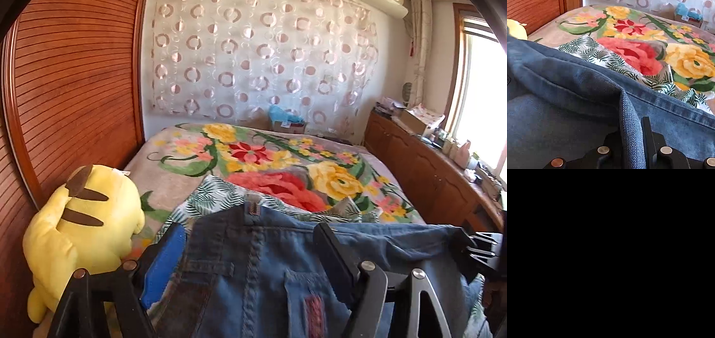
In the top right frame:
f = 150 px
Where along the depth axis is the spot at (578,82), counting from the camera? Close to 14.9 centimetres.
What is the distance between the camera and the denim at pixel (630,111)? 10.5 centimetres or so.
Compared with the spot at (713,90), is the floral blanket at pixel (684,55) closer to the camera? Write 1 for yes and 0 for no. 0
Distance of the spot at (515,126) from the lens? Roughly 14.2 centimetres.
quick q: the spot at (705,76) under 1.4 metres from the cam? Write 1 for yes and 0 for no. 1
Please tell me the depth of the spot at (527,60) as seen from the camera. 18.7 centimetres, roughly.
